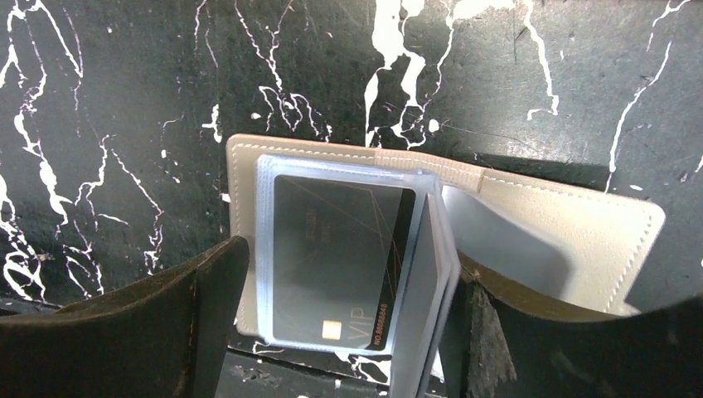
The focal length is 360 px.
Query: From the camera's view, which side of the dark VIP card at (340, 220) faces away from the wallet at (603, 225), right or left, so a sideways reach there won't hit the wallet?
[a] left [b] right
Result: [a]
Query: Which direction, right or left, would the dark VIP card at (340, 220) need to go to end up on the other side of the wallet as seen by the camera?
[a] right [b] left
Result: [a]
